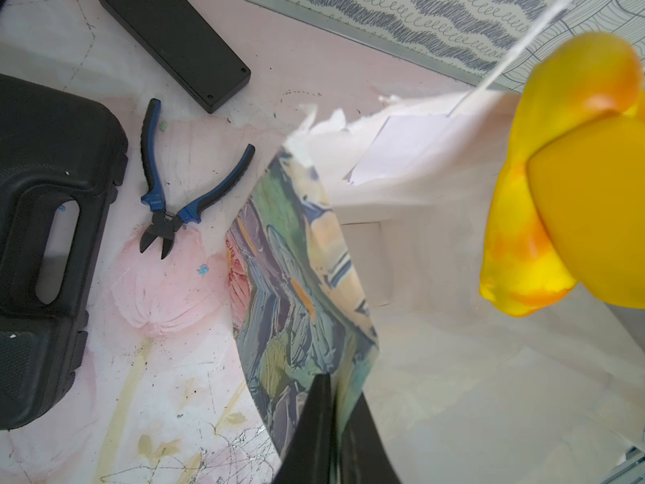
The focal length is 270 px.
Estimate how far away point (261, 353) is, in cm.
15.5
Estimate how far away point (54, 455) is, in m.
0.23
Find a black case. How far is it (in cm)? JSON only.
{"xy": [40, 143], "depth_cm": 20.0}
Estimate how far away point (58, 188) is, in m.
0.21
